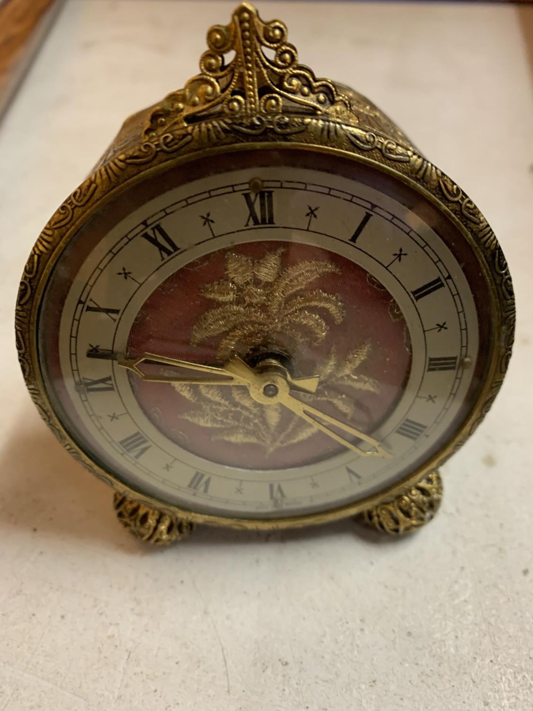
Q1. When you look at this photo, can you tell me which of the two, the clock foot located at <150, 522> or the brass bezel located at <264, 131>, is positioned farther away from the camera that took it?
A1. The clock foot sits farther back.

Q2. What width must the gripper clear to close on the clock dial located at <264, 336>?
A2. Probably around 7cm.

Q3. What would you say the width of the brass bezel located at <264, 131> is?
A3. The brass bezel located at <264, 131>: about 7cm.

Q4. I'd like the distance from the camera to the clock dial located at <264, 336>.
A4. The depth is 15cm.

